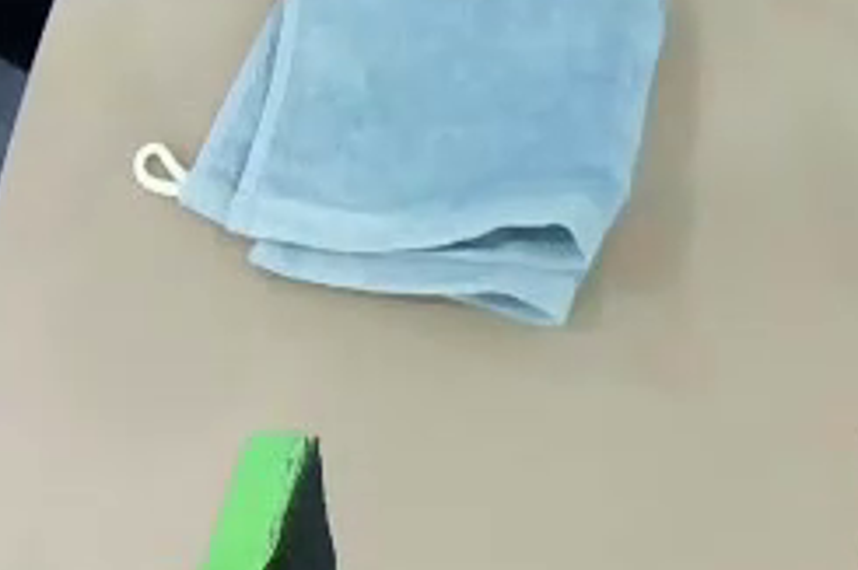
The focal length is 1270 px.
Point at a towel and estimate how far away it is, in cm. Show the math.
Location: (432, 110)
Endpoints: (235, 80), (639, 151)
Apparent size = √((639 − 235)² + (151 − 80)²) = 410 px
Actual size ≈ 19.5 cm
Depth = focal length × actual size / apparent size = 1270 × 19.5 / 410 = 60.4 cm
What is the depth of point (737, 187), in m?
0.566
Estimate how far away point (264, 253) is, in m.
0.548
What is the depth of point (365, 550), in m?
0.494
